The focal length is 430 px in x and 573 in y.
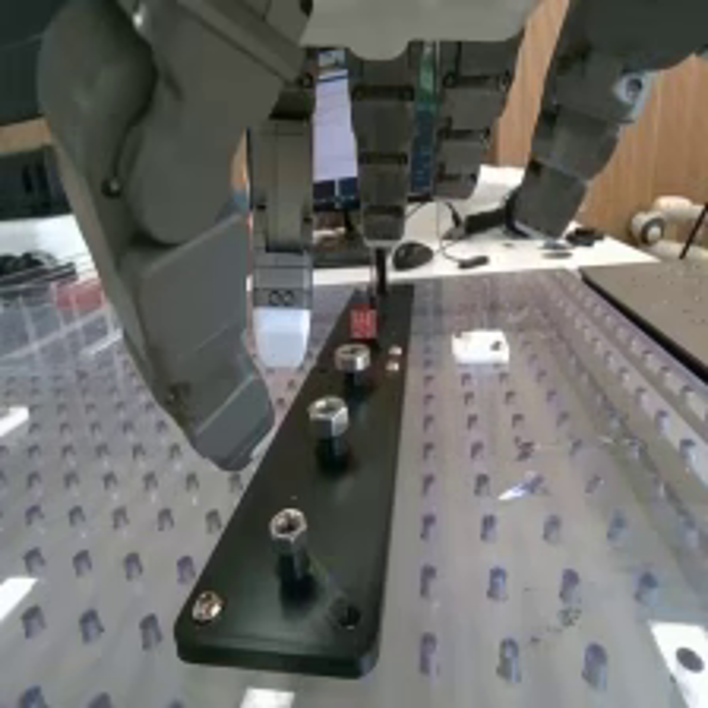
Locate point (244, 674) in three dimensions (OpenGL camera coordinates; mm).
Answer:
(-36, -77, -136)

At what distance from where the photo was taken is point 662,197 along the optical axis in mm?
2307

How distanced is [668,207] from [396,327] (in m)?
2.535

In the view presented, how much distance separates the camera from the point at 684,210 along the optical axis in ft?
7.411

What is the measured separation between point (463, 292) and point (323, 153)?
826 mm

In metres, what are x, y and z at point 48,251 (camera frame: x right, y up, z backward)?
(-0.832, 0.206, -1.154)

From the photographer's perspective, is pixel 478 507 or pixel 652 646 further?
pixel 478 507

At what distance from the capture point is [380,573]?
15.4cm

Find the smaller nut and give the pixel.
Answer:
(289, 526)

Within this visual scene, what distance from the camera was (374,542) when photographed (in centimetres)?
16.7

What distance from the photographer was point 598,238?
94.2 centimetres

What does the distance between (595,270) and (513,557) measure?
1.370 feet

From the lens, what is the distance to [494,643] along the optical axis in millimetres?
137

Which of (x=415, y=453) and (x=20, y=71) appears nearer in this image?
(x=415, y=453)

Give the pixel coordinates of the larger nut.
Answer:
(330,418)

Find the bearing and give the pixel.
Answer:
(352, 361)

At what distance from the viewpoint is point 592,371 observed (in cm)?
28.1

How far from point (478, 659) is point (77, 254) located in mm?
1405

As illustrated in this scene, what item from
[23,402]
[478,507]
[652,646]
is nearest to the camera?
[652,646]

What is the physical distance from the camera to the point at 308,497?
19.3 cm
